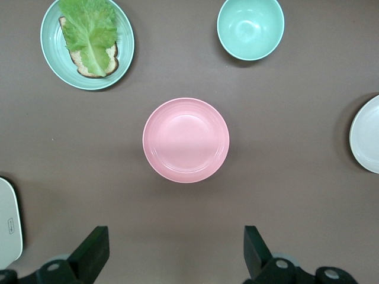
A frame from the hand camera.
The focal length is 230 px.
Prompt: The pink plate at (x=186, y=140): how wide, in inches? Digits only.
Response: 7.8

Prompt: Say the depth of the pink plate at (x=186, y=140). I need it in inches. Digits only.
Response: 21.4

